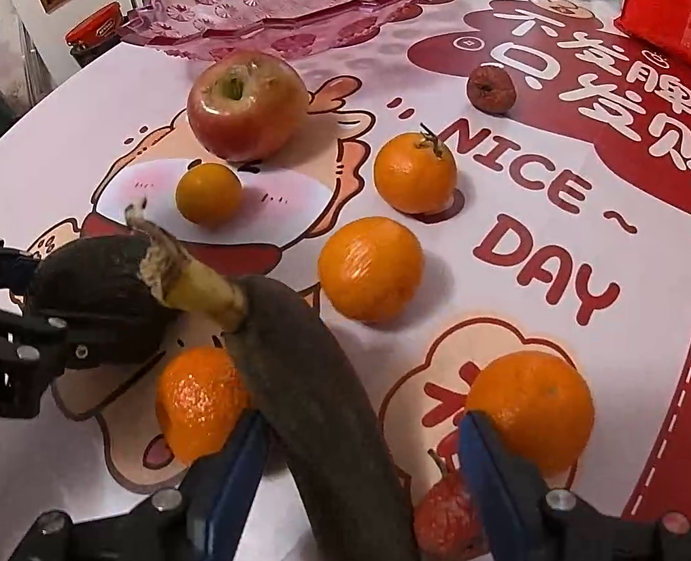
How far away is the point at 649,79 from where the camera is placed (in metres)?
0.268

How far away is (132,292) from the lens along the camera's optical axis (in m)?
0.149

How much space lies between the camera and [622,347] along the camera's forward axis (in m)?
0.152

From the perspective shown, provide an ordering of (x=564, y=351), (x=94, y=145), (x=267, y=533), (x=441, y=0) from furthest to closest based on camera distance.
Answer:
(x=441, y=0) > (x=94, y=145) > (x=564, y=351) > (x=267, y=533)

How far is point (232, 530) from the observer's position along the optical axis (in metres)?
0.075

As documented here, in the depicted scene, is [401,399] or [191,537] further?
[401,399]

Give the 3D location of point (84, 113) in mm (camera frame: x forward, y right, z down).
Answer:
(324, -254, -167)

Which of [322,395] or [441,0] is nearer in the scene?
[322,395]

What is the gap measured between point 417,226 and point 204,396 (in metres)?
0.125

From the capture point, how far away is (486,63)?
27.8 centimetres

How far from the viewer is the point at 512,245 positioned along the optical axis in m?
0.186

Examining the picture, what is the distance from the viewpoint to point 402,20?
333 millimetres

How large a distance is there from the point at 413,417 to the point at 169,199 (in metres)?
0.183

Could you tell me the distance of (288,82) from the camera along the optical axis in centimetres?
20.1

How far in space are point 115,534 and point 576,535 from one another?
0.295 feet

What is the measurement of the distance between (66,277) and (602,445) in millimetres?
225

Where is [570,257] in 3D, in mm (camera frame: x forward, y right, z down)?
(179, 107, -13)

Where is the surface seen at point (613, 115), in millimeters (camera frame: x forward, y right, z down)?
(238, 191, -124)

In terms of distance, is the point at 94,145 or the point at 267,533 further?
the point at 94,145

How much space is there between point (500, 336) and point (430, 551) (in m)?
0.091

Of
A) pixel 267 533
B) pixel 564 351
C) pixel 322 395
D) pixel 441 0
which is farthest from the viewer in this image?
pixel 441 0

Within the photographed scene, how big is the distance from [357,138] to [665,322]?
0.196 metres

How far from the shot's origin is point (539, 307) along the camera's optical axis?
16.7 centimetres
